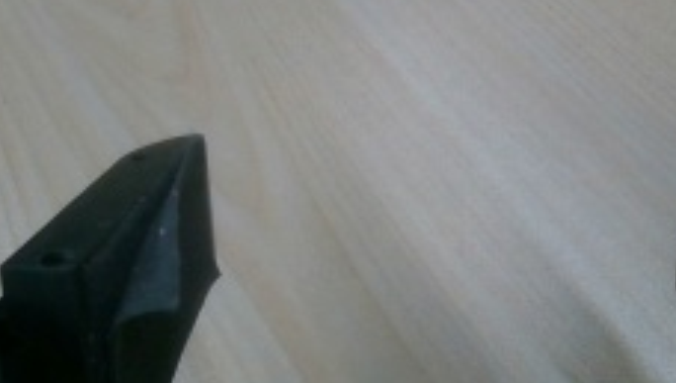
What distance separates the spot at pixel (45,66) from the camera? Around 18.2 cm.
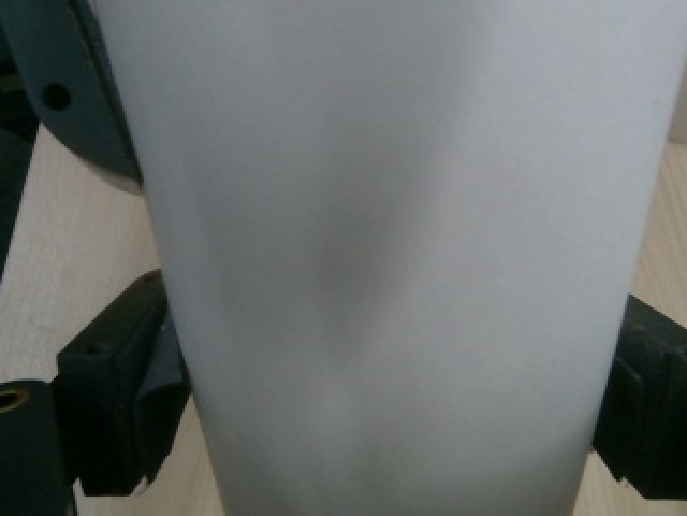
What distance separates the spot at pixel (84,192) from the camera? Around 17.5 cm.
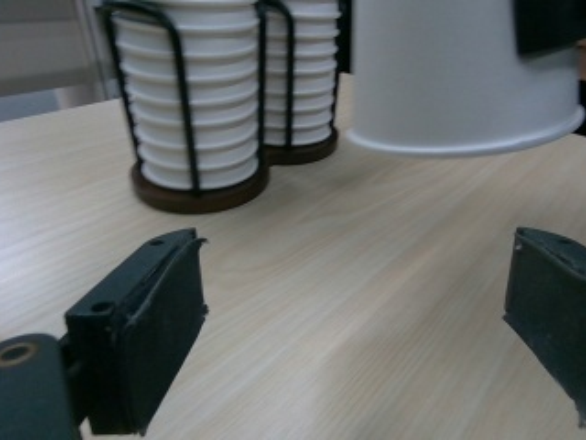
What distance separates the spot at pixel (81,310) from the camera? Around 6.6 cm.
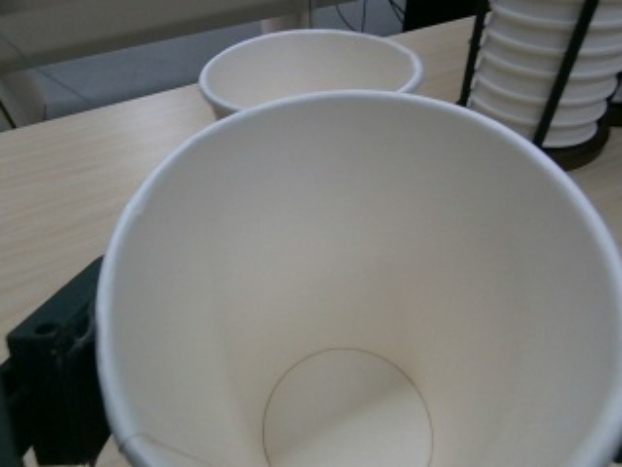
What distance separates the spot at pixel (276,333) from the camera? Around 13.6 cm.
